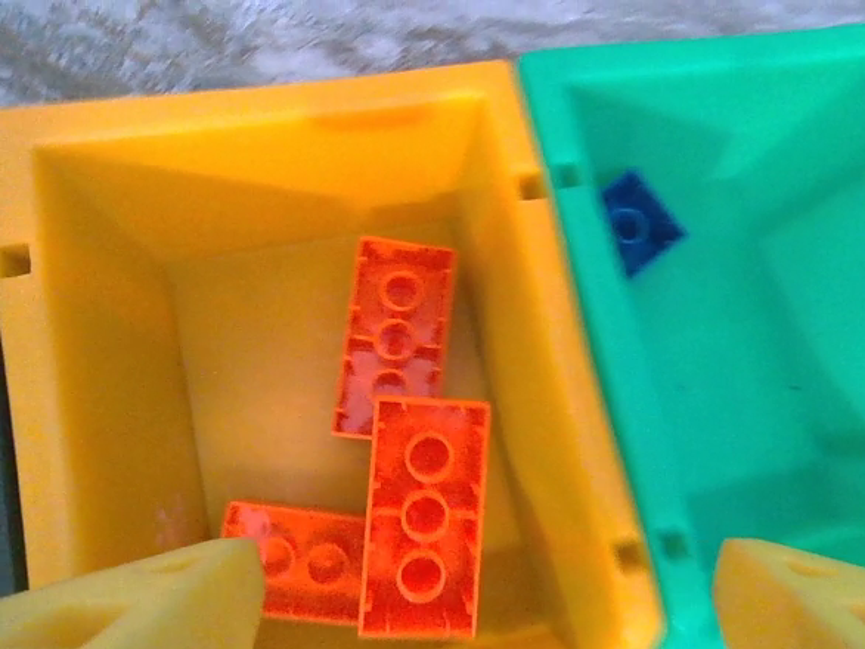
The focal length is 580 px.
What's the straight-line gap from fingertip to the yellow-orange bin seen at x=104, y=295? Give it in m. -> 0.115 metres away.
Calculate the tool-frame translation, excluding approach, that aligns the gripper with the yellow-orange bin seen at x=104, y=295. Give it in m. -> Shift 0.094 metres left and 0.024 metres up.
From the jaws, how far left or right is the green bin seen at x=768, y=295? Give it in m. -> About 0.112 metres right, I think.
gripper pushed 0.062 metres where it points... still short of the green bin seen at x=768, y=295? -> Yes.
